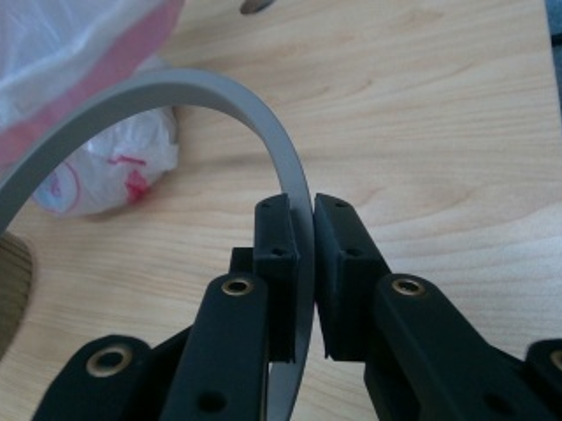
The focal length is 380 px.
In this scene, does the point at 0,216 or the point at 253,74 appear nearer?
the point at 0,216

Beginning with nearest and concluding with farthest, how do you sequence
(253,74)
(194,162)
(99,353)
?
1. (99,353)
2. (194,162)
3. (253,74)

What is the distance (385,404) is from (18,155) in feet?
0.822

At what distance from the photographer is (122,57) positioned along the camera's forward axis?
26.1 cm

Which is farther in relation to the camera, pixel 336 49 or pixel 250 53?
pixel 250 53

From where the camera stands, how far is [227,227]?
0.862 feet

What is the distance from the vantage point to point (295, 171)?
0.110 metres

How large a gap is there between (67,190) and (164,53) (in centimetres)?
25.3

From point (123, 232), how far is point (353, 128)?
0.196m

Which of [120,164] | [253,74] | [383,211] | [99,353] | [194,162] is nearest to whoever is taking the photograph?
[99,353]

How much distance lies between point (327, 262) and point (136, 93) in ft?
0.418

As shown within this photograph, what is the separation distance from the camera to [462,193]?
21.0 centimetres

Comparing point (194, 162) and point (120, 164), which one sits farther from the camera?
point (194, 162)

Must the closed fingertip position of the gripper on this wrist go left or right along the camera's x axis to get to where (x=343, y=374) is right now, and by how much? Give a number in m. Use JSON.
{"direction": "right", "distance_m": 0.026}

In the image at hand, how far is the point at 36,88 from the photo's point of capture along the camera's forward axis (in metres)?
0.214

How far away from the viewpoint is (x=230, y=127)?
32.0cm

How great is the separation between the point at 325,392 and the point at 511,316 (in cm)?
9.0

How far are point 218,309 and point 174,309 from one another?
0.193 meters

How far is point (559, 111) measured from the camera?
21.4 centimetres

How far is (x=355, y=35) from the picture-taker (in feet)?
1.049

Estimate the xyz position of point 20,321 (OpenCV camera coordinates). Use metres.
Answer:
(-0.210, 0.090, 0.295)

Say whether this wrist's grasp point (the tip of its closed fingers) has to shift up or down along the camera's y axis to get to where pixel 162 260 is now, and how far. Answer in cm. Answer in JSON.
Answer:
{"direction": "down", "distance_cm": 3.0}

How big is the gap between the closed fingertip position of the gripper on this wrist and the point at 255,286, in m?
0.043

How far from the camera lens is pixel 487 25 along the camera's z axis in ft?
0.878

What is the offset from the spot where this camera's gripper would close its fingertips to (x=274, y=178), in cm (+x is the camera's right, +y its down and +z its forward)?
(-0.8, -2.9, 15.7)

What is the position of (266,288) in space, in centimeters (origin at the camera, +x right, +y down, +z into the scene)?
(-0.3, 1.5, 7.1)

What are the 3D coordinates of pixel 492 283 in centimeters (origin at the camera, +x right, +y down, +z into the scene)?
(9.8, 3.4, 18.1)
